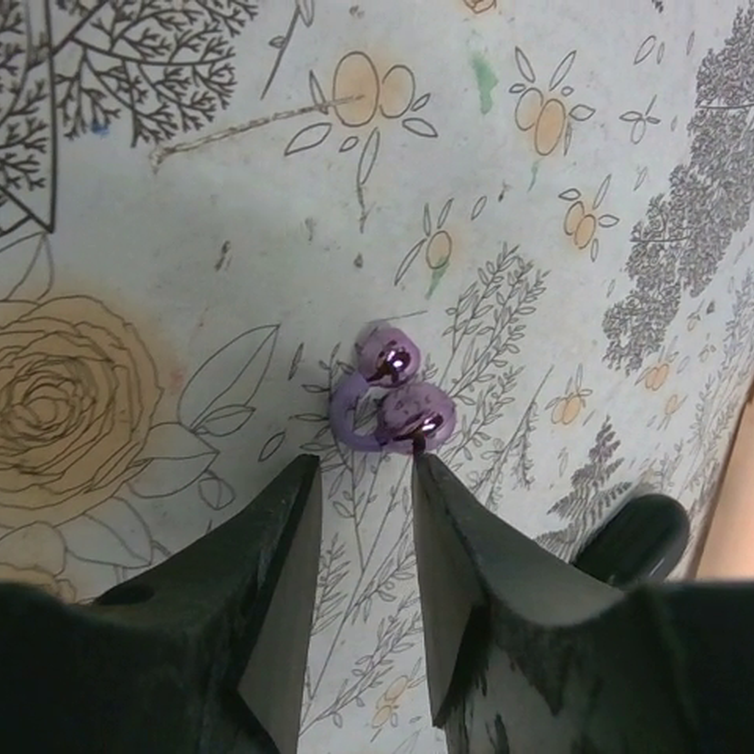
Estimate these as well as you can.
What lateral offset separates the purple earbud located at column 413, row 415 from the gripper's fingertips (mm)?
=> Right by 11 millimeters.
